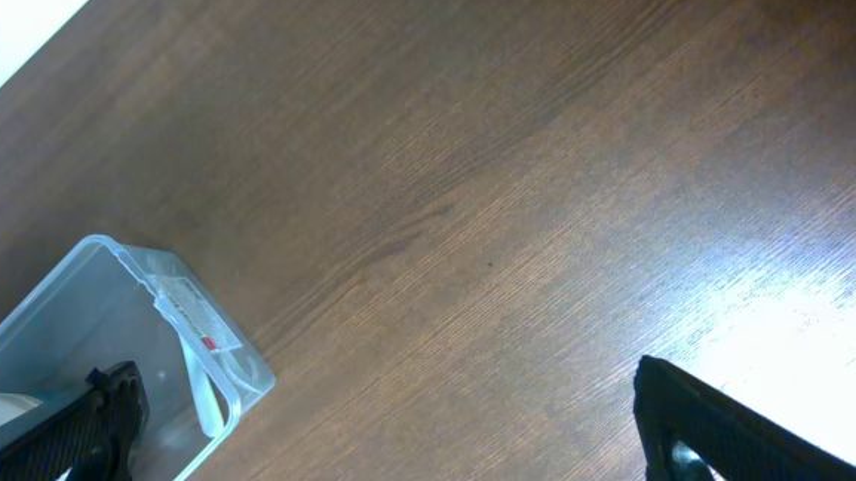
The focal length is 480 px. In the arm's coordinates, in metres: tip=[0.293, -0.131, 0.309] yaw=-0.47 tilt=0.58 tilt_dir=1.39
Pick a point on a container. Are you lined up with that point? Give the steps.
Container: at (119, 308)
Going straight down, the gripper lands at: (448, 300)
Error right in the image ≈ -0.315 m
Error up in the image ≈ -0.012 m
Image right, in the arm's axes = (cos(yaw), sin(yaw)) = (cos(-0.47), sin(-0.47)) = (0.892, -0.453)
Image up, in the arm's axes = (-sin(yaw), cos(yaw)) = (0.453, 0.892)
Move = error right × image right + error up × image up = -0.315 × (0.892, -0.453) + (-0.012) × (0.453, 0.892) = (-0.286, 0.132) m
Target = tip + move = (0.293, -0.131) + (-0.286, 0.132) = (0.007, 0.001) m
Distance to move = √((-0.286)² + 0.132²) = 0.315 m
Lined up (within 0.02 m)? 0.315 ≥ 0.02, so no
